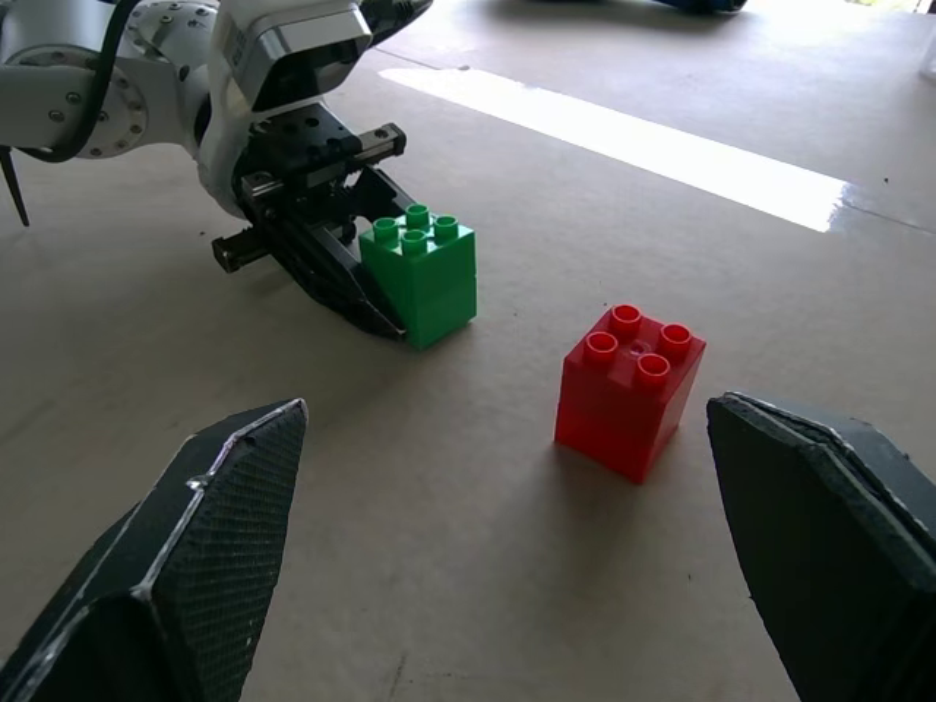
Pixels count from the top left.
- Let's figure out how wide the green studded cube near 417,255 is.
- 0.039 m
